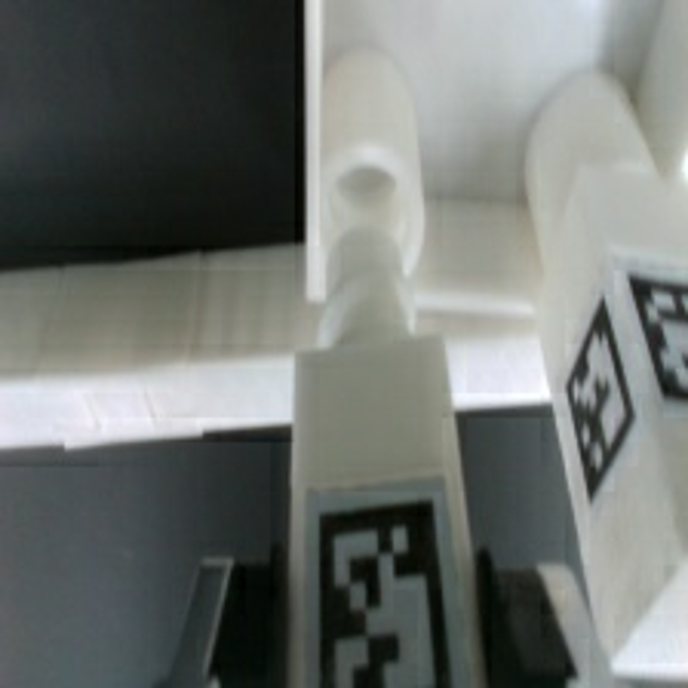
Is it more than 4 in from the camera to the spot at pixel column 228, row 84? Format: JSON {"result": true}
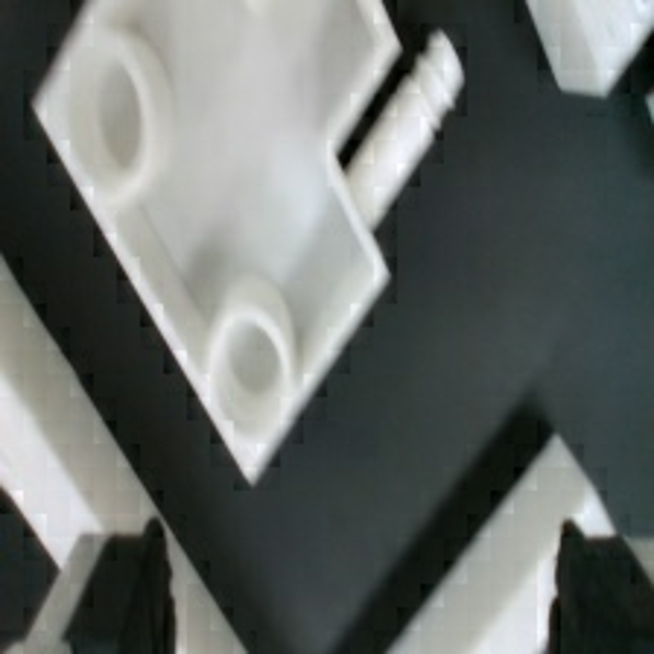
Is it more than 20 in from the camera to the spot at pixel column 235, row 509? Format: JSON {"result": false}
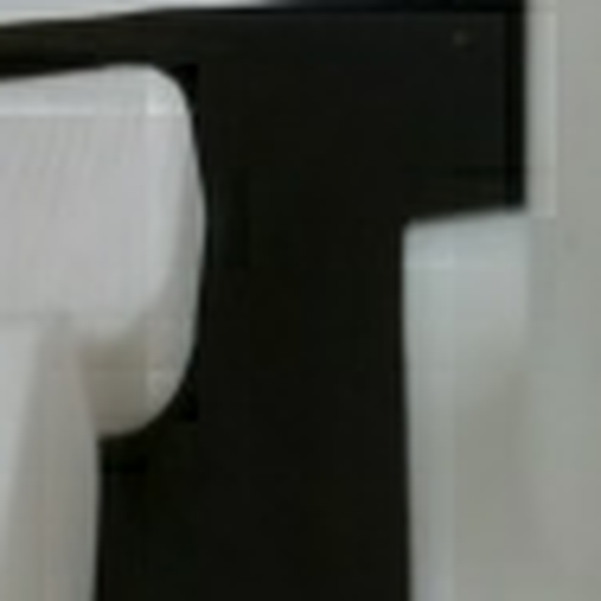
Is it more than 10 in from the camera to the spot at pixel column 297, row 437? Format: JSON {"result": false}
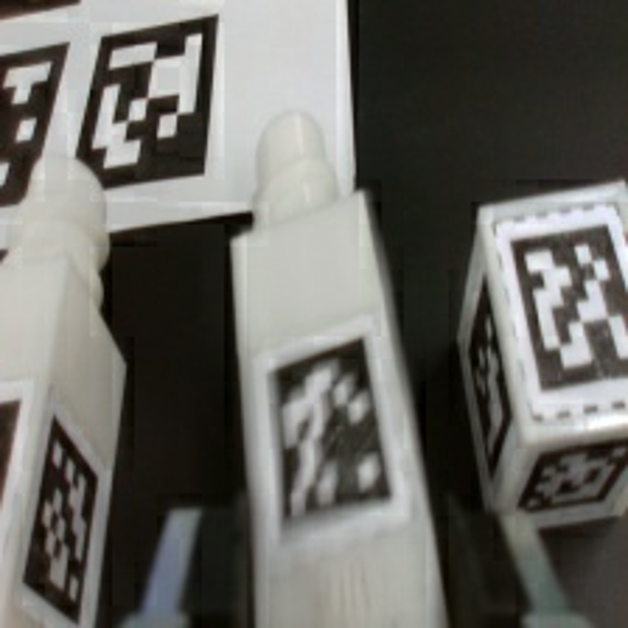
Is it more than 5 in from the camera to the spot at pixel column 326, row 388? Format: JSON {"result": false}
